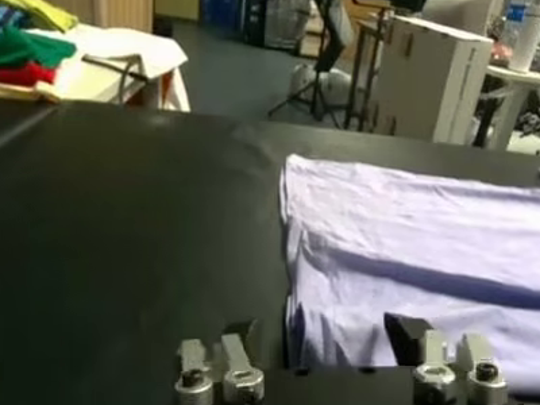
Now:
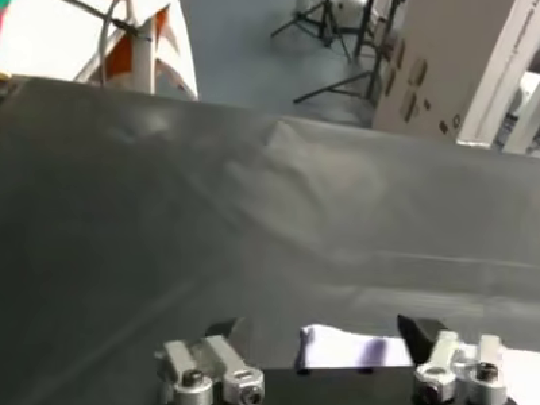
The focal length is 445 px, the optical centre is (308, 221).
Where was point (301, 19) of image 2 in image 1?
[295, 99]
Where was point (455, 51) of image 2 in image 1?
[416, 104]
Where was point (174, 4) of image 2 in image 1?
[177, 75]
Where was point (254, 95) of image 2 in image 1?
hidden
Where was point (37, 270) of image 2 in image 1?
[84, 177]
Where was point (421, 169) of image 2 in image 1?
[341, 145]
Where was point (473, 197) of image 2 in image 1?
[375, 158]
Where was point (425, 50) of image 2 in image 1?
[394, 108]
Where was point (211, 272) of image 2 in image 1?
[187, 181]
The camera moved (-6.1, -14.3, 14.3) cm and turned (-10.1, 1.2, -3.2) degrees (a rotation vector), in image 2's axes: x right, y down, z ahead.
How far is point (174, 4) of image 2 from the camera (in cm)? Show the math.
In image 1: (177, 75)
Lens distortion: small
Corrected for the turn = (177, 75) rotated by (10.1, -1.2, 3.2) degrees = (167, -28)
Disparity in y = -28 - 4 = -32 px
Pixels from centre = -28 - 221 = -249 px
Depth = (focal length * move down - pixels from centre * move ahead) / disparity = (445 * (-14.3) - (-249) * 14.3) / (-32) = (-6363.5 - (-3560.7)) / (-32) = -2802.8 / (-32) = 87.6 cm
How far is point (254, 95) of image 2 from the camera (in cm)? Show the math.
In image 1: hidden, so can't triangulate
Depth by eye ~ 229.5 cm
